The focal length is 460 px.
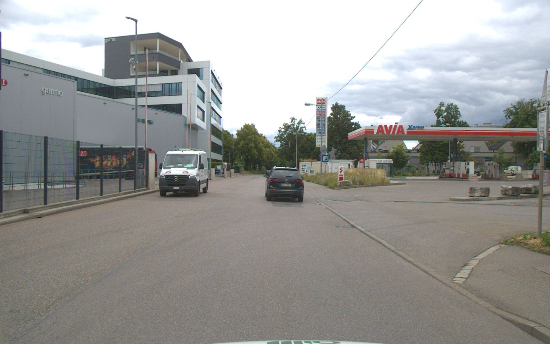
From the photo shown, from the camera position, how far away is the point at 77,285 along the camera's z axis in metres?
5.93

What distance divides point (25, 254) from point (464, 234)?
9.39 m

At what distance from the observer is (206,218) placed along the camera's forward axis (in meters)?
14.0

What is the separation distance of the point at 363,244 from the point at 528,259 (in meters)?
3.20

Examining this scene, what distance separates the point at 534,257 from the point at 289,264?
14.1 feet

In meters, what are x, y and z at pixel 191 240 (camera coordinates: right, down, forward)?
(-1.87, 1.44, 9.76)

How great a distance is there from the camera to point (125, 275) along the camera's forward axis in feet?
21.4

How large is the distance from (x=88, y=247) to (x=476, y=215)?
475 inches

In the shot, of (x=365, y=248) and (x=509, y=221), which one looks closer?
(x=365, y=248)

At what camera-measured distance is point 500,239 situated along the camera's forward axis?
1032 cm

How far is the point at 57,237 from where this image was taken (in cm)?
980

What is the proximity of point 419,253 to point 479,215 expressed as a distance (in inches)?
296

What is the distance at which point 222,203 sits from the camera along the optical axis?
19.2m

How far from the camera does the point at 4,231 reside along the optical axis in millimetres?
10363

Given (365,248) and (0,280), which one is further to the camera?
(365,248)

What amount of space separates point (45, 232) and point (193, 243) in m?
3.76

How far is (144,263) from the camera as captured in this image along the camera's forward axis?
745 centimetres

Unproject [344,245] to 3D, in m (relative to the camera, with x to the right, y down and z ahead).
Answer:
(1.39, 1.55, 9.93)

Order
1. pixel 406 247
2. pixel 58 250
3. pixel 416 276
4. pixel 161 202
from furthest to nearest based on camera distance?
1. pixel 161 202
2. pixel 406 247
3. pixel 58 250
4. pixel 416 276

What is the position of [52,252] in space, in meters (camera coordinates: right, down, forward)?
(-3.92, 1.38, 7.99)

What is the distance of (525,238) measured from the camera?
32.4 feet

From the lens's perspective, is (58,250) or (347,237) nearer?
(58,250)

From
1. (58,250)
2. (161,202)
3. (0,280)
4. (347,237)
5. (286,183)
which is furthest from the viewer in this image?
(286,183)
